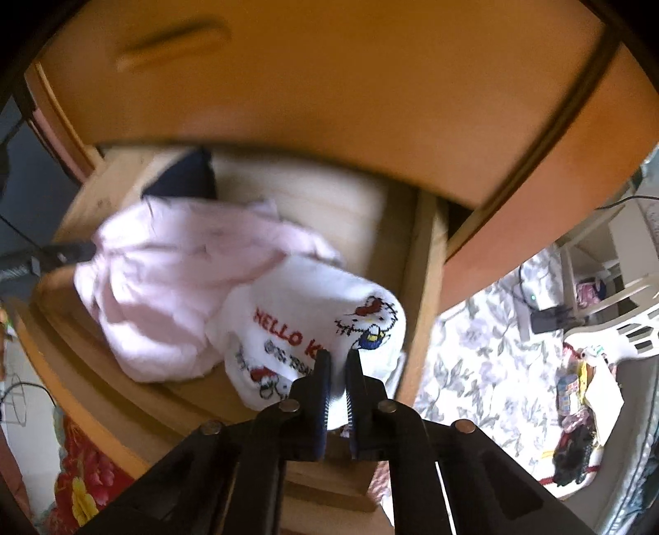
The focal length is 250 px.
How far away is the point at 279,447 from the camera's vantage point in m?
0.060

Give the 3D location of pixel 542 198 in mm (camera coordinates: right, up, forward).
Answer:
(103, 45, 87)

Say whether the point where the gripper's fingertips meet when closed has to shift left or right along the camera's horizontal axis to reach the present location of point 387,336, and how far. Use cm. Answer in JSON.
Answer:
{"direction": "right", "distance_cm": 2.5}

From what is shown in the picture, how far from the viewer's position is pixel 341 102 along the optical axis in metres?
0.092

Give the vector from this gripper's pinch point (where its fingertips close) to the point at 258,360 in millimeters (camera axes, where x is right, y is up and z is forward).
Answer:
(-49, -9, 22)

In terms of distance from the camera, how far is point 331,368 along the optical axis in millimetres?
111

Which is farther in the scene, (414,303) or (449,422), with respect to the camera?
(449,422)

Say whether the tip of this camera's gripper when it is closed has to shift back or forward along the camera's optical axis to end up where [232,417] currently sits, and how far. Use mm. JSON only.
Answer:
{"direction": "forward", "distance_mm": 40}

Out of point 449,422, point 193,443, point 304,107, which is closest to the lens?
point 193,443

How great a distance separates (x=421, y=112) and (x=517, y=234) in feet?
0.288

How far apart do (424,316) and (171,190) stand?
26.4cm

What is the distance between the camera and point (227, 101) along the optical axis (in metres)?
0.100

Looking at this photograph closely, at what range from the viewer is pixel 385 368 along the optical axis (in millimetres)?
124

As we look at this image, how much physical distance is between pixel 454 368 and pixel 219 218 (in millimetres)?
377

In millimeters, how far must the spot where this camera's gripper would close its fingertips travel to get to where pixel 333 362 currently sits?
15

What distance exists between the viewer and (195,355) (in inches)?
6.87

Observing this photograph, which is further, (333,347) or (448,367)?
(448,367)

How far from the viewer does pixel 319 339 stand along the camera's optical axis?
131mm

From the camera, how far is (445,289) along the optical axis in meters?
0.204

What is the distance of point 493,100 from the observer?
0.209 ft

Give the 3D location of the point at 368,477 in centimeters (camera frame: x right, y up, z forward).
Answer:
(1.9, -10.2, 10.9)

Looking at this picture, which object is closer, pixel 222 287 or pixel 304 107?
pixel 304 107

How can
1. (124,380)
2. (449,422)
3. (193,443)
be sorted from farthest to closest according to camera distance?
(449,422) → (124,380) → (193,443)

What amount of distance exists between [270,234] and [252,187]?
87mm

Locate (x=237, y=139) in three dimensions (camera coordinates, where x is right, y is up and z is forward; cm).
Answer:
(-5.9, 9.2, 12.7)

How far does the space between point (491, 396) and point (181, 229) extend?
1.598 feet

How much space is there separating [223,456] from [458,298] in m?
0.217
